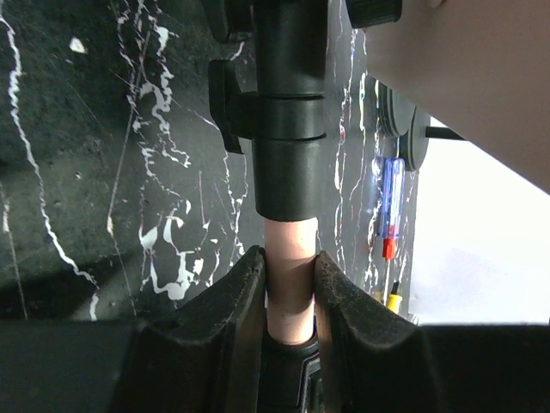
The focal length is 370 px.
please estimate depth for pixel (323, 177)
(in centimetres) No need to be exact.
about 12 centimetres

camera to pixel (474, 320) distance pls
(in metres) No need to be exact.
about 0.67 metres

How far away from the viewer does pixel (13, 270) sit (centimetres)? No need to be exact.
about 11 centimetres

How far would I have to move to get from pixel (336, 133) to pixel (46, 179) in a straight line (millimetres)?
about 227 millimetres

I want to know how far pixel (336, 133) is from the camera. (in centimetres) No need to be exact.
about 30 centimetres

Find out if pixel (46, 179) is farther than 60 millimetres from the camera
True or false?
true

